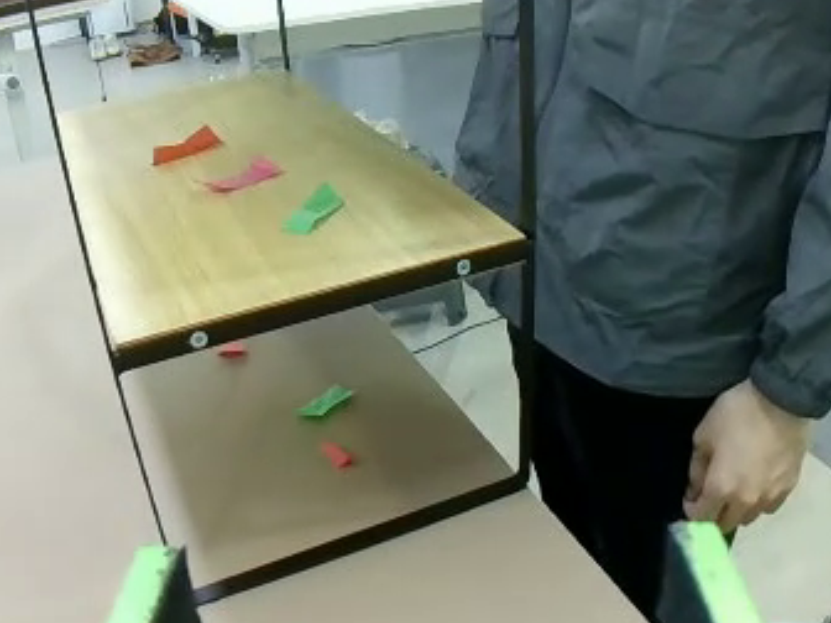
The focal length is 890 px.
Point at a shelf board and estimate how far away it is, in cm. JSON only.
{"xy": [189, 260], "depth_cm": 43.5}
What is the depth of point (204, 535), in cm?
49.3
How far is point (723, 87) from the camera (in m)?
0.496
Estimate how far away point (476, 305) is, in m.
2.475
